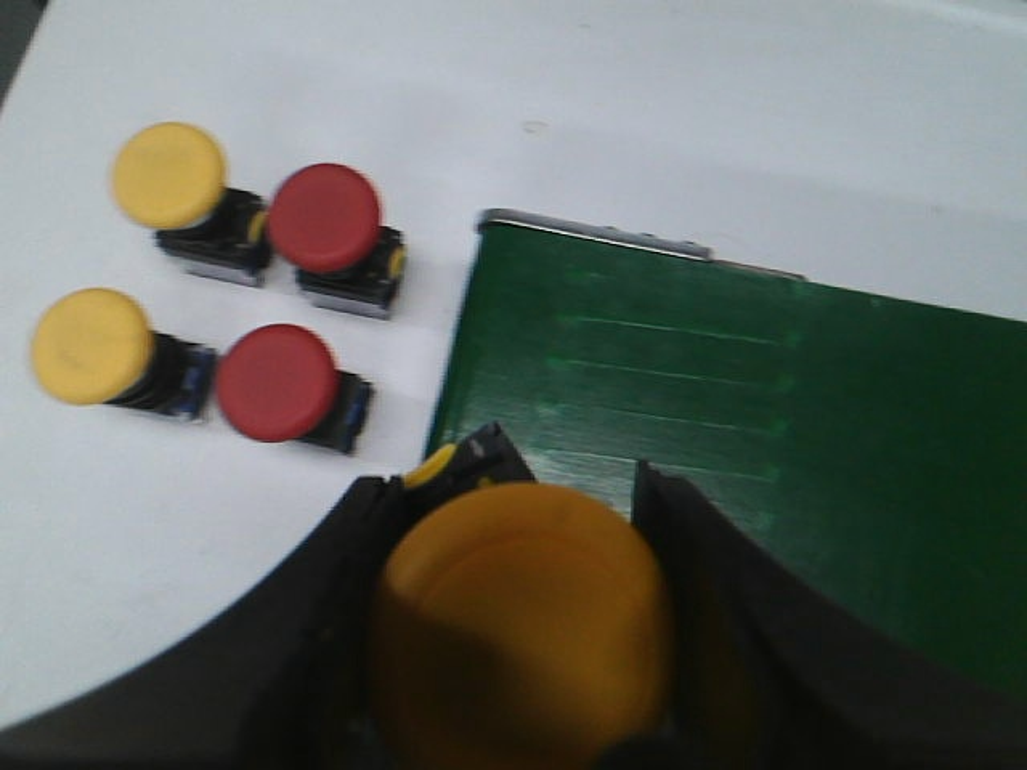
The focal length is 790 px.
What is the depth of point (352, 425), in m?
0.30
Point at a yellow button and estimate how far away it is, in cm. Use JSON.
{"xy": [93, 337], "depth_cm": 25.1}
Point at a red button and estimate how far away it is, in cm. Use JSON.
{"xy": [276, 376], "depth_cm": 24.8}
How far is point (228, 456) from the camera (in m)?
0.32
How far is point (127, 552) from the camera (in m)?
0.31
